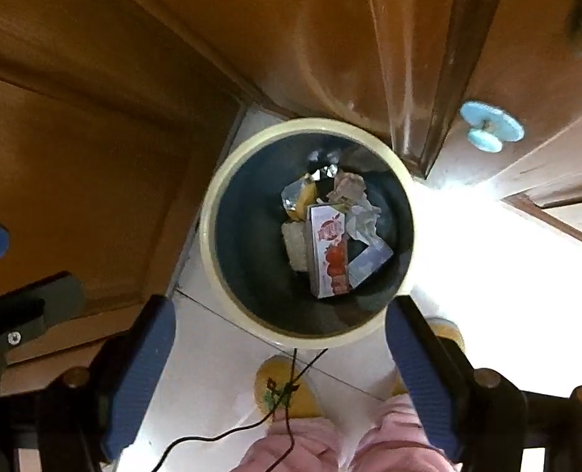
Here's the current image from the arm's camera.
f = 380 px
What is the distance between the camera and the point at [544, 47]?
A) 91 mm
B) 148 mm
A
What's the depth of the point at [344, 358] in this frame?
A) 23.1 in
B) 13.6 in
A
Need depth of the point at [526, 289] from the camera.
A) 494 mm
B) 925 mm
A
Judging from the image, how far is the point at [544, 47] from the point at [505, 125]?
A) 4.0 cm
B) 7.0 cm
B
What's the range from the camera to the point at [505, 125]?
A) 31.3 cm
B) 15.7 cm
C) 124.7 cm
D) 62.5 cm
B
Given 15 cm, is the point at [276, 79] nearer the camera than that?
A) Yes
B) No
B
